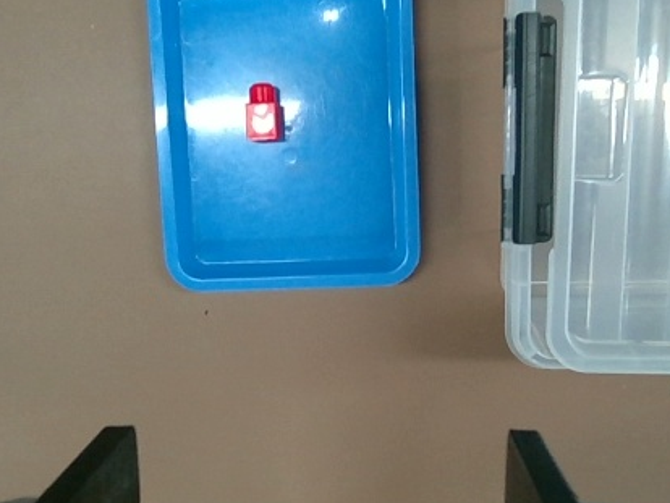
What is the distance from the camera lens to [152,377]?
708 mm

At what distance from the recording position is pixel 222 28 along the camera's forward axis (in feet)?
2.117

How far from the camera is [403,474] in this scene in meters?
0.707

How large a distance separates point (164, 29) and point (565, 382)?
56.2 cm

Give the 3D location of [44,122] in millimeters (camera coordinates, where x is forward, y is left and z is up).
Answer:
(673, 308, 138)

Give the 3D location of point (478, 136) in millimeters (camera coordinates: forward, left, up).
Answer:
(647, -150, 120)

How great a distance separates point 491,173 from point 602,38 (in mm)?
201

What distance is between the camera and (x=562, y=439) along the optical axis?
0.690m

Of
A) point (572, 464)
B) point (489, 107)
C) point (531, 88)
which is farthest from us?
point (572, 464)

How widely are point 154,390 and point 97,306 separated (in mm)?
112

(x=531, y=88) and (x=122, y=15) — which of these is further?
(x=122, y=15)

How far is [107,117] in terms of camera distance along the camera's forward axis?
0.668 m

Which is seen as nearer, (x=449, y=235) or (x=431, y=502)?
(x=449, y=235)

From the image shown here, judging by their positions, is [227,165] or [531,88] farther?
[227,165]

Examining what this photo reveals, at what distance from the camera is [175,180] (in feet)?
2.141

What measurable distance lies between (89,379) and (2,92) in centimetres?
32.4

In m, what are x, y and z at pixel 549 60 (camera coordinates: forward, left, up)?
(0.469, -0.165, 0.147)

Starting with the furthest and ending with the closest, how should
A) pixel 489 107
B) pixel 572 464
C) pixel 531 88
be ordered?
pixel 572 464 → pixel 489 107 → pixel 531 88

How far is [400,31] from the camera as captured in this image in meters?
0.613

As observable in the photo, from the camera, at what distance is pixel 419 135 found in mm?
650

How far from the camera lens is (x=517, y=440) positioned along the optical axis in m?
0.142

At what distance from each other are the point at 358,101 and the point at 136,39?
0.240 meters

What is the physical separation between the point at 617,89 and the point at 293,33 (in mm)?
324
